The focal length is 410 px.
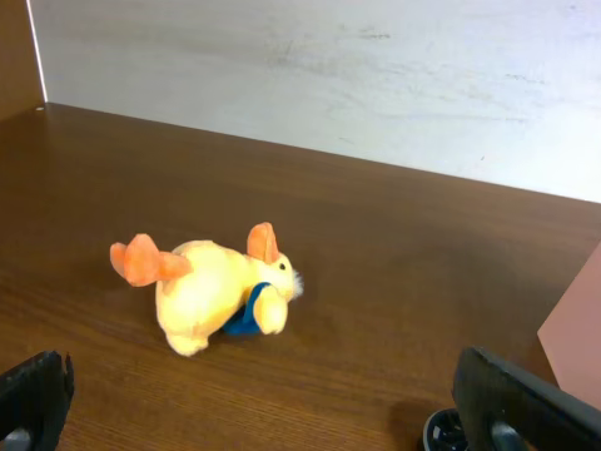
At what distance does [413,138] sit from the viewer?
1.969 ft

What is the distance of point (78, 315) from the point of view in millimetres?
301

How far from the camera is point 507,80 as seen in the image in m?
0.542

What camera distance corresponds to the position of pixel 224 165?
0.548 meters

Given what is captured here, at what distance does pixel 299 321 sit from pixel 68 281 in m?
0.199

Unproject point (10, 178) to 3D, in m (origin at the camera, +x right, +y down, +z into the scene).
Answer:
(-0.345, -0.056, 0.453)

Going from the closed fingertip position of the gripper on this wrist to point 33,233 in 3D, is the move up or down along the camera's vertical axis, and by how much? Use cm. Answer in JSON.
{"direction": "up", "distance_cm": 2.6}

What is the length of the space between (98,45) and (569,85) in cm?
66.8

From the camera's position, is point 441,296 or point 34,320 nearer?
point 34,320

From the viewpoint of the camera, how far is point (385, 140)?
60.8 centimetres

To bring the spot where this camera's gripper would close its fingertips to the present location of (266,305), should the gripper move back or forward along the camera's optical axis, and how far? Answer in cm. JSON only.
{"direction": "forward", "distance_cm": 19.3}

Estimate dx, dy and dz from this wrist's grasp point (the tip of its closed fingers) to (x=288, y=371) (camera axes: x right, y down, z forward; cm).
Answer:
(0.0, 7.0, 19.5)

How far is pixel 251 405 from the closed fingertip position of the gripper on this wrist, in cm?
18.9

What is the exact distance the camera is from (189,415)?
250 millimetres

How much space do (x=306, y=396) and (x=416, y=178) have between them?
15.73 inches

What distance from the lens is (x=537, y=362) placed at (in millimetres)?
332

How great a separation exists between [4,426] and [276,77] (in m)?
0.579

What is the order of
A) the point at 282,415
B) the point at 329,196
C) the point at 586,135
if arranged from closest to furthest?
the point at 282,415 → the point at 329,196 → the point at 586,135

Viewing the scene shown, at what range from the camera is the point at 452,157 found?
60.3 centimetres

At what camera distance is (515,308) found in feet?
1.254

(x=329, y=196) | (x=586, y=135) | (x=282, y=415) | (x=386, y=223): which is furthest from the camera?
(x=586, y=135)

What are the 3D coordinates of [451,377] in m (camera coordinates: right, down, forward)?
(0.110, 0.112, 0.307)

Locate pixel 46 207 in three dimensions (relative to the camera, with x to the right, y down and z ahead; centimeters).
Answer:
(-27.3, -2.0, 41.5)

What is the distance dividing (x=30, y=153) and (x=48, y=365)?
0.540m

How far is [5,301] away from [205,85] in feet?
1.393

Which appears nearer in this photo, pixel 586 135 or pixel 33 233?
pixel 33 233

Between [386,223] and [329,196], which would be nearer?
[386,223]
